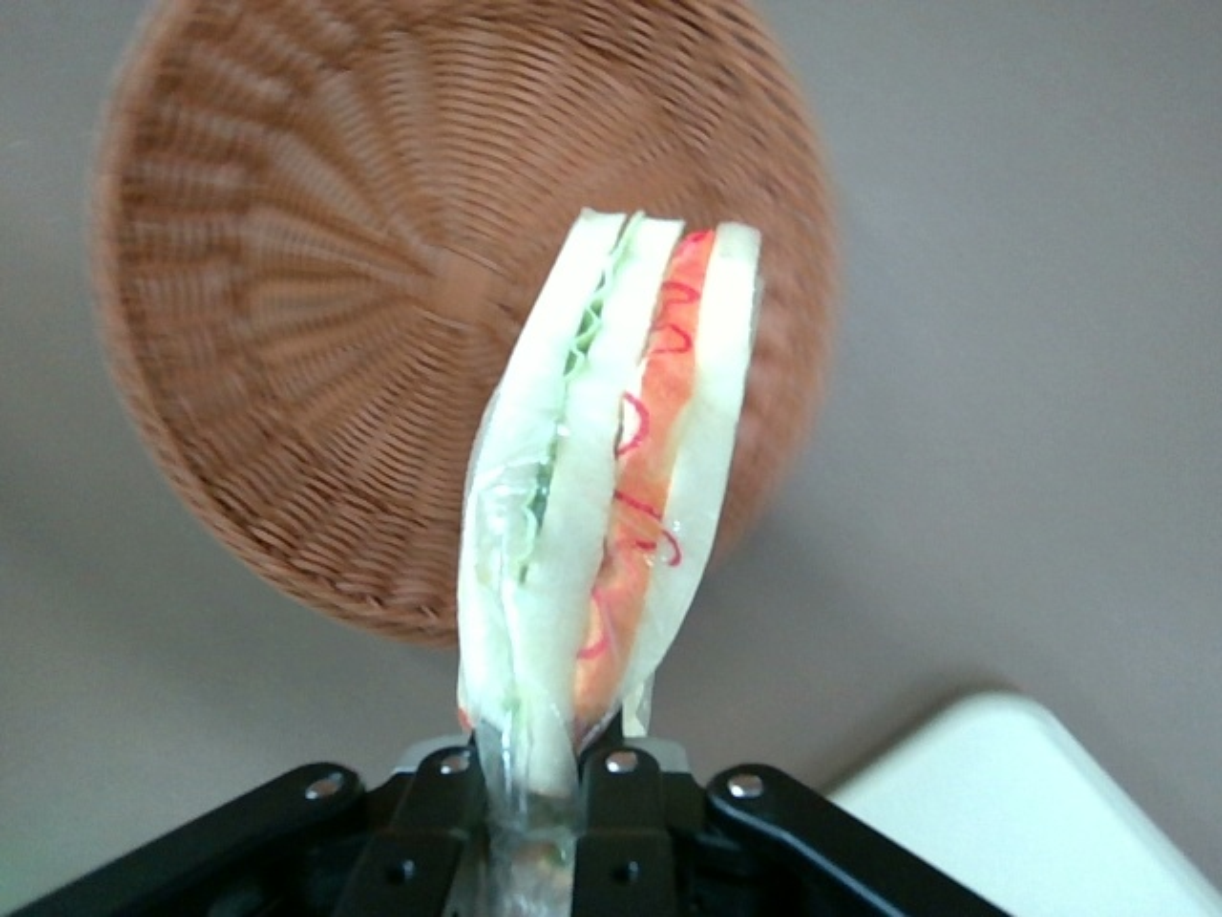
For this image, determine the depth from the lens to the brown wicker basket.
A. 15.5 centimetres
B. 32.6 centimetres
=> B
